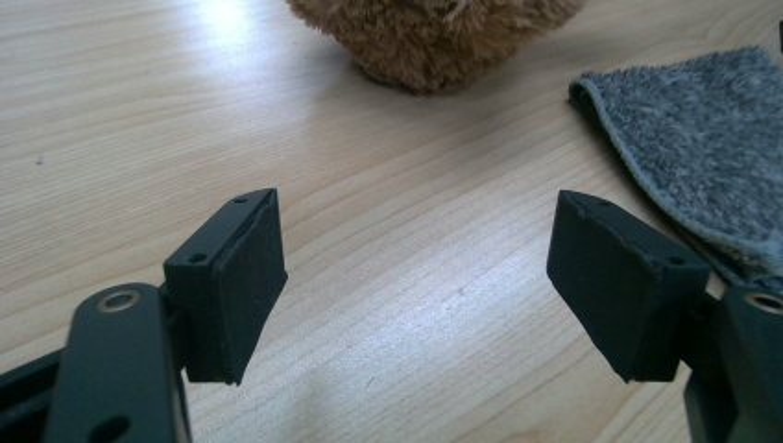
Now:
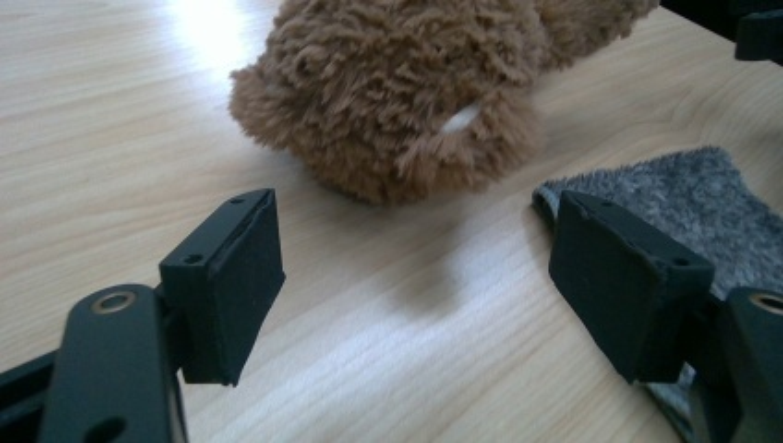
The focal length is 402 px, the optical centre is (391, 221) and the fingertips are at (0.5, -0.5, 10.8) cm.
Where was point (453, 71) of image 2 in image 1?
out of view
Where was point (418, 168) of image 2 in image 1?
[466, 21]
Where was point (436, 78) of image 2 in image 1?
out of view
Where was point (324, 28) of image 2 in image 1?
out of view
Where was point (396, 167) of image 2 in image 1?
[444, 23]
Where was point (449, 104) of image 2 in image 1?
out of view
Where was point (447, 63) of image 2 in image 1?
out of view
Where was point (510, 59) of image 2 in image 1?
out of view
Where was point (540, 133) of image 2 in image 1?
out of view
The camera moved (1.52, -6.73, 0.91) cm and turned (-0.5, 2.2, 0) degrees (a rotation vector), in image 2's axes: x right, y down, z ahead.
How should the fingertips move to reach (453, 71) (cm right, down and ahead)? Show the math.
Same point in image 1: out of view, so can't triangulate
Depth by eye ≈ 15.8 cm
Right of the camera = (x - centre x) · depth / focal length = (453 - 391) · 15.8 / 402 = 2.4 cm
Down from the camera = (y - centre y) · depth / focal length = (71 - 221) · 15.8 / 402 = -5.9 cm
From the fingertips = (right, down, depth) - fingertips = (2.4, -5.9, 15.8) - (0.5, -0.5, 10.8) = (1.9, -5.4, 5.0) cm
If I closed now, would that point be between the fingertips? no
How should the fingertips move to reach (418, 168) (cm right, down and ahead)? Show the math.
Same point in image 1: (466, 21)
Lens distortion: small
With the camera's turn undone = (466, 21) rotated by (0.5, -2.2, 0) degrees = (450, 18)
Disparity in y = 18 - 168 = -150 px
Pixels from centre = 18 - 221 = -203 px
Depth = (focal length · move down - pixels from centre · move ahead) / disparity = (402 · (-6.73) - (-203) · 0.91) / (-150) = (-2705.46 - (-184.73)) / (-150) = -2520.73 / (-150) = 16.8 cm
Right of the camera = (x - centre x) · depth / focal length = (418 - 391) · 16.8 / 402 = 1.1 cm
Down from the camera = (y - centre y) · depth / focal length = (168 - 221) · 16.8 / 402 = -2.2 cm
From the fingertips = (right, down, depth) - fingertips = (1.1, -2.2, 16.8) - (0.5, -0.5, 10.8) = (0.6, -1.7, 6.0) cm
If I closed now, would that point be between the fingertips? no
